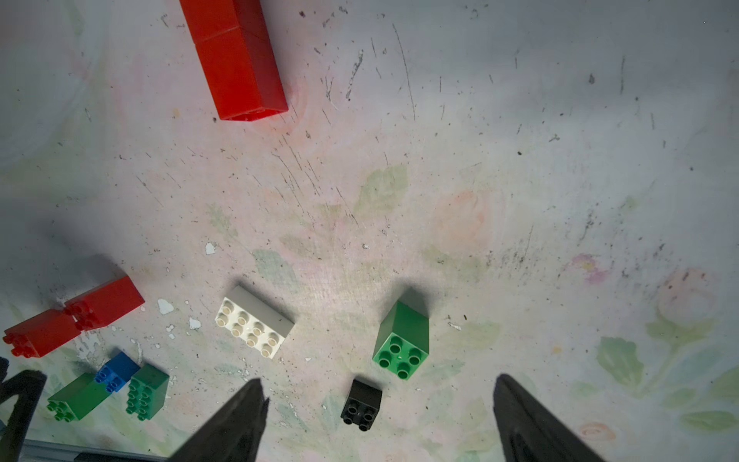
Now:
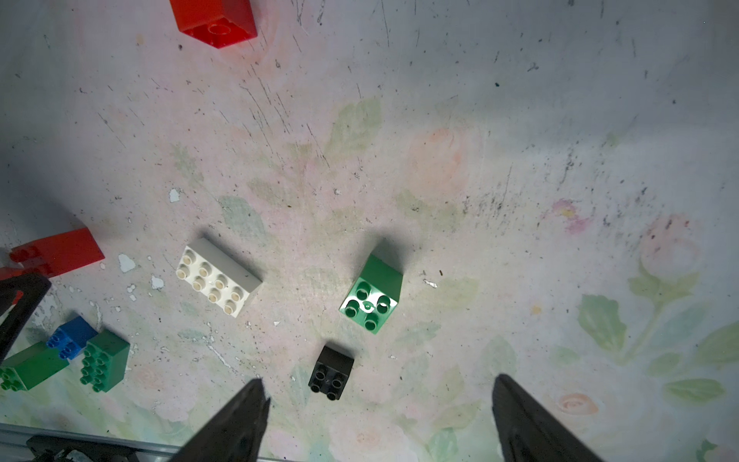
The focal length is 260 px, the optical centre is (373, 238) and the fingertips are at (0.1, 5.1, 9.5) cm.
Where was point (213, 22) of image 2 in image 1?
[252, 111]
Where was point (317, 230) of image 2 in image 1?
[346, 279]
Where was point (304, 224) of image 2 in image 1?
[334, 274]
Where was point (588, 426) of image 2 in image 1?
[606, 450]
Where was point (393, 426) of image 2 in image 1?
[420, 448]
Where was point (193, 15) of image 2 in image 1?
[233, 108]
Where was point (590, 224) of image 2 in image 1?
[609, 276]
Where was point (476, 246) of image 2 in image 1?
[499, 294]
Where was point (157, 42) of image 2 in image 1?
[192, 115]
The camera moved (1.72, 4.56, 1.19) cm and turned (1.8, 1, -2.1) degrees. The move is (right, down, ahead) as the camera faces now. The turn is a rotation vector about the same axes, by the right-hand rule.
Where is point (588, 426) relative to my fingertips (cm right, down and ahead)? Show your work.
Match in image 1: (606, 450)
Lens distortion: small
Without the rotation = (606, 450) rotated by (-1.8, -1, 2.1) degrees = (596, 469)
Disparity in y = 469 - 426 = 43 px
Pixels from centre = 469 - 238 = 231 px
Depth = (focal length * move down - pixels from centre * move ahead) / disparity = (260 * 4.56 - 231 * 1.19) / 43 = (1185.6 - 274.89) / 43 = 910.71 / 43 = 21.2 cm
Right of the camera: about 17.6 cm
Down from the camera: about 14.3 cm
From the fingertips = (right, down, depth) - fingertips = (17.6, 14.3, 21.2) - (0.1, 5.1, 9.5) = (17.5, 9.2, 11.7) cm
Between the fingers? no
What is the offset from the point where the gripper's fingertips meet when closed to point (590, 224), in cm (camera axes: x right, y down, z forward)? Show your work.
Match in image 1: (609, 276)
Lens distortion: small
Without the rotation = (609, 276) rotated by (-1.8, -1, 2.1) degrees = (600, 292)
Disparity in y = 292 - 224 = 68 px
Pixels from centre = 292 - 238 = 54 px
Depth = (focal length * move down - pixels from centre * move ahead) / disparity = (260 * 4.56 - 54 * 1.19) / 68 = (1185.6 - 64.26) / 68 = 1121.34 / 68 = 16.5 cm
Right of the camera = (x - centre x) * depth / focal length = (590 - 373) * 16.5 / 260 = 13.8 cm
Down from the camera = (y - centre y) * depth / focal length = (224 - 238) * 16.5 / 260 = -0.9 cm
From the fingertips = (right, down, depth) - fingertips = (13.8, -0.9, 16.5) - (0.1, 5.1, 9.5) = (13.7, -6.0, 7.0) cm
Between the fingers? no
